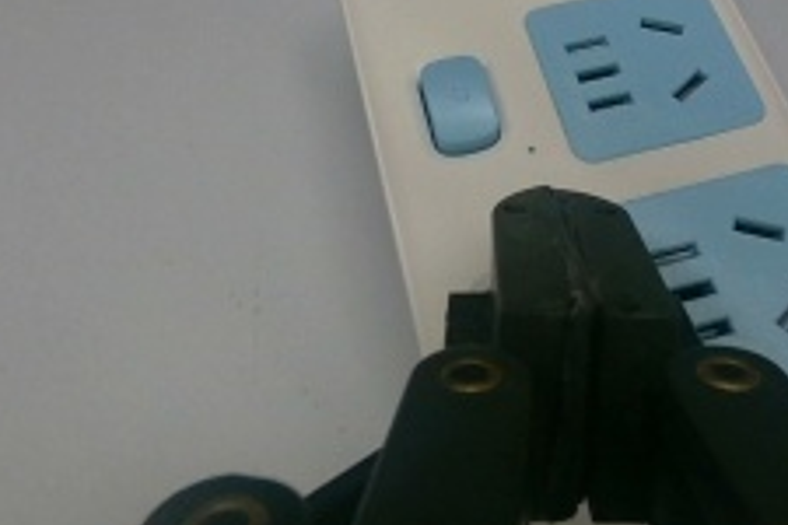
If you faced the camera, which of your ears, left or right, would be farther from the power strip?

right

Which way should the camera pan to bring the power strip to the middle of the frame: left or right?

right

